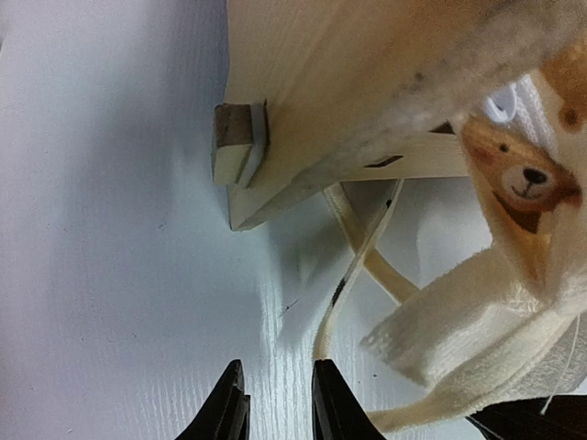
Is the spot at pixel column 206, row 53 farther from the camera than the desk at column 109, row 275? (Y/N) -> Y
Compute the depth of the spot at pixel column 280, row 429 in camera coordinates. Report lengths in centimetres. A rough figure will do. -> 14 cm.
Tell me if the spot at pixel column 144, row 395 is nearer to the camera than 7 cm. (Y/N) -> N
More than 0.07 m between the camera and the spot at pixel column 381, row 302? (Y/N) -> Y
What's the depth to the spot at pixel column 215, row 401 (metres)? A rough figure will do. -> The depth is 0.07 m.
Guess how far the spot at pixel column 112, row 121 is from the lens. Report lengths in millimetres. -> About 142 mm.
